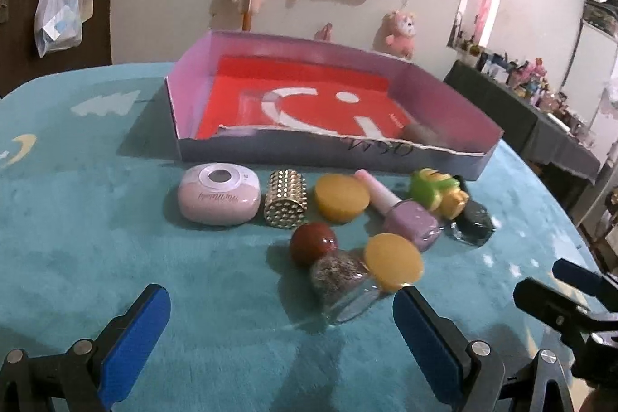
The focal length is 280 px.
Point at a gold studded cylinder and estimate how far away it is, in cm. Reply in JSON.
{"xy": [286, 201], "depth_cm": 16.1}
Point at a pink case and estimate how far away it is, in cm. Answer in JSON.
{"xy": [219, 194], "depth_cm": 15.5}
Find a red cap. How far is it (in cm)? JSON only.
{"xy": [313, 244], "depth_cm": 14.0}
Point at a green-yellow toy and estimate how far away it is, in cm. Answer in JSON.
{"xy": [436, 190], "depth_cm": 18.4}
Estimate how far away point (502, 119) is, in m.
0.914
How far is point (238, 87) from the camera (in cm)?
32.7
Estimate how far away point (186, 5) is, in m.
0.976
